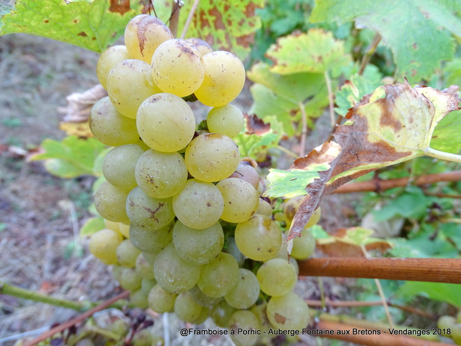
Prompt: So how much further back is the point at (159, 296) than the pale yellow grape at pixel (165, 122), then? Round it.
Response: about 4 centimeters

Prompt: How far back from the lens is the point at (428, 8)? Round it.
Response: about 14 centimeters

Prompt: Which is closer to where the photo was taken from, the wilted leaf at pixel (307, 53) or the yellowing vine leaf at pixel (373, 140)?
Response: the yellowing vine leaf

